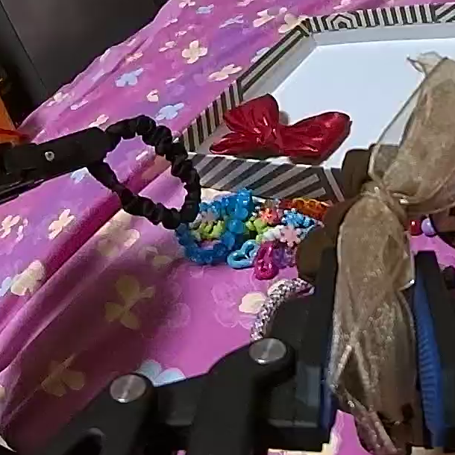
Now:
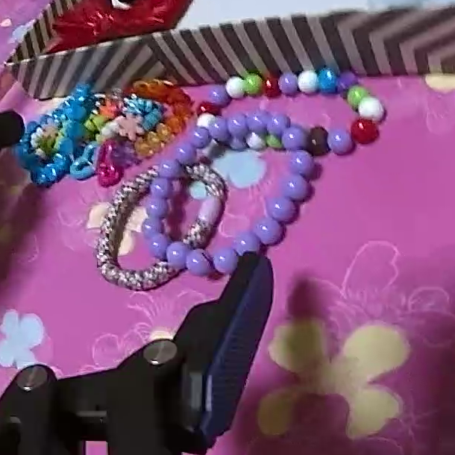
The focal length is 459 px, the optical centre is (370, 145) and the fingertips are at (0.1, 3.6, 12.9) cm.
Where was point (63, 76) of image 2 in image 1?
[227, 175]
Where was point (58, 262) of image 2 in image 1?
[208, 332]
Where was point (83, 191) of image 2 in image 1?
[237, 278]
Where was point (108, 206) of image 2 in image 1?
[264, 297]
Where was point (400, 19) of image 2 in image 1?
out of view
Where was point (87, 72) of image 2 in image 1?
[252, 178]
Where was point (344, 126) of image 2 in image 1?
out of view
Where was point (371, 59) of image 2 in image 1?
out of view
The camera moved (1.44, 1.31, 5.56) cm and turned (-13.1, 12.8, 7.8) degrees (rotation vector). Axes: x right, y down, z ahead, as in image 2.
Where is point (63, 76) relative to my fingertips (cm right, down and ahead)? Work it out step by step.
Same point in image 1: (227, 175)
Lens distortion: too large to triangulate
Estimated depth ≈ 23.3 cm
Right of the camera ≈ -18.8 cm
Down from the camera ≈ -4.2 cm
Offset = (right, down, depth) - fingertips = (-18.8, -4.2, 23.3) - (0.1, 3.6, 12.9) = (-18.9, -7.8, 10.4) cm
If I closed now, would that point be between the fingertips? no
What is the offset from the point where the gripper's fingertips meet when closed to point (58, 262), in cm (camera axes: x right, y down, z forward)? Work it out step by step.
Same point in image 1: (208, 332)
Lens distortion: too large to triangulate
Estimated depth ≈ 17.3 cm
Right of the camera ≈ -14.6 cm
Down from the camera ≈ 5.5 cm
Offset = (right, down, depth) - fingertips = (-14.6, 5.5, 17.3) - (0.1, 3.6, 12.9) = (-14.7, 1.9, 4.4) cm
If I closed now, would that point be between the fingertips? no
